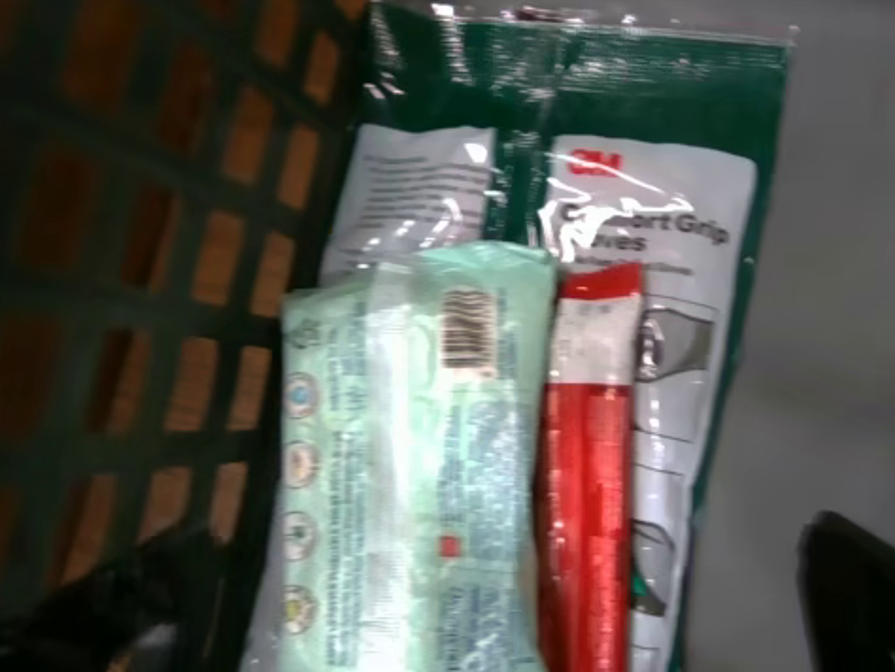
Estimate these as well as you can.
> Which of the package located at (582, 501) or the barcode leaves more empty space between itself and the top of the image?
The package.
> From the viewpoint of someone looking back toward the camera, is the package right of the green packet located at (397, 593)?
No.
> If the robot clears objects from right to left in the image, which does it pick first, the green packet located at (397, 593) or the package?
The package.
